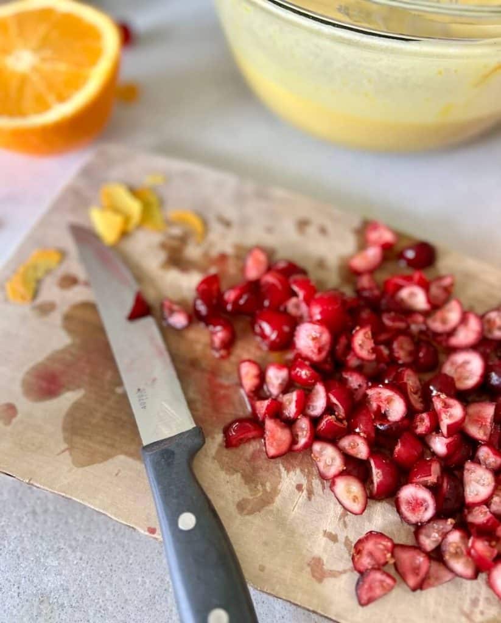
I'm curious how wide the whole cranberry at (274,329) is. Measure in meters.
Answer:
0.015 meters
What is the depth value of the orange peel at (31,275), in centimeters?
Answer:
33.3 centimeters
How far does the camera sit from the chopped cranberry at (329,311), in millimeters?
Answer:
309 millimeters
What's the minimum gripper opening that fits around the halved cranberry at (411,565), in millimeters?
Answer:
13 millimeters
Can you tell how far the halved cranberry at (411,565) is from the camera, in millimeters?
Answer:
279 millimeters
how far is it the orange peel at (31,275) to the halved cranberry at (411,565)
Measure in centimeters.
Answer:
16.1 centimeters
